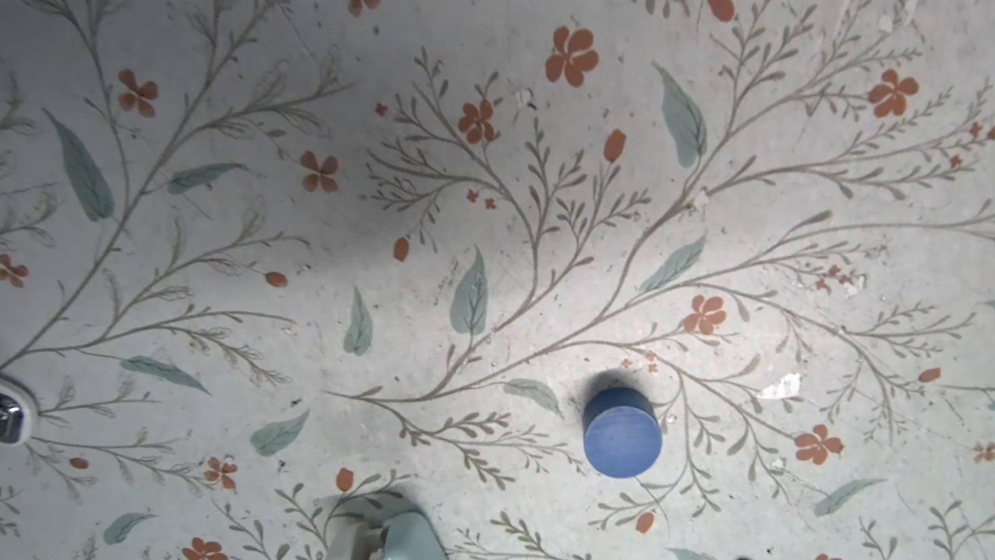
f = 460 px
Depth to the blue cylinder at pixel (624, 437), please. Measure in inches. 6.9 in
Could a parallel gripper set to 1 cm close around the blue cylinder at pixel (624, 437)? nope
